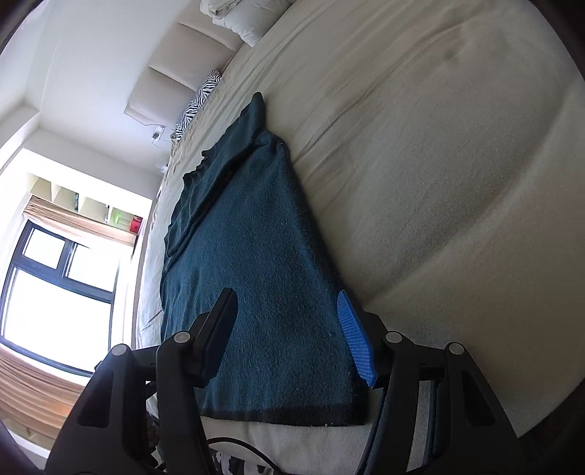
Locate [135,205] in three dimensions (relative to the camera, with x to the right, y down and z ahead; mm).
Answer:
(-1827, -379, 2246)

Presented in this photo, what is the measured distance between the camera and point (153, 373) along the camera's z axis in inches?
2.47

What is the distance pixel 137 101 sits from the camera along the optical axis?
4.861ft

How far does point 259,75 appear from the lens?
19.65 inches

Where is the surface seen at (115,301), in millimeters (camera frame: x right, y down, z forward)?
(-2151, 785, 2142)

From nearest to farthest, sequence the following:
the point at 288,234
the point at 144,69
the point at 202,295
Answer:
1. the point at 288,234
2. the point at 202,295
3. the point at 144,69

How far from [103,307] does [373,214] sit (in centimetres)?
318.3

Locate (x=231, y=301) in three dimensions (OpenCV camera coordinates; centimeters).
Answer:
(-2.8, 3.1, 10.5)

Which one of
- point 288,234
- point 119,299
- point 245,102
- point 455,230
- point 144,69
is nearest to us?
point 455,230

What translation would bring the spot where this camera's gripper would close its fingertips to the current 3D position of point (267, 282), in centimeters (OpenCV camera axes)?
(-2.2, 0.6, 8.4)

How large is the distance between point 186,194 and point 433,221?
589mm

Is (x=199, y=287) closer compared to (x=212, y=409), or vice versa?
(x=212, y=409)

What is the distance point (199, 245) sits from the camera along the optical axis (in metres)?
0.385

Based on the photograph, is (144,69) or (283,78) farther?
(144,69)

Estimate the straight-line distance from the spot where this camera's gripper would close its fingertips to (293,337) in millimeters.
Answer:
61

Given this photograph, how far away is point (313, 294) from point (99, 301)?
3151 millimetres

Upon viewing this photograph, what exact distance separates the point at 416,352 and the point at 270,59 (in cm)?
69.6

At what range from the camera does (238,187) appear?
322 mm

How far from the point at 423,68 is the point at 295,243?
0.682ft

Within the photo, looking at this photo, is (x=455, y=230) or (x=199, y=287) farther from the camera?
(x=199, y=287)

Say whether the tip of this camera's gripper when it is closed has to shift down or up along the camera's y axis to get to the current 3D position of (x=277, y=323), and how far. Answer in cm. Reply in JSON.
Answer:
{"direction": "down", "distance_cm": 3.8}

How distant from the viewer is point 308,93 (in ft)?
0.902

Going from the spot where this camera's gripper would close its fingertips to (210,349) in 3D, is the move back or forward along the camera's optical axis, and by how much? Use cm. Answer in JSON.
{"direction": "back", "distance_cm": 5.4}

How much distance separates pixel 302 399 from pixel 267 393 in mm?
46

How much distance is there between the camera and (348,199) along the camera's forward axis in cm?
17.2

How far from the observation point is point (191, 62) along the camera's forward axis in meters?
1.312

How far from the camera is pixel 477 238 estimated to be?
0.307 ft
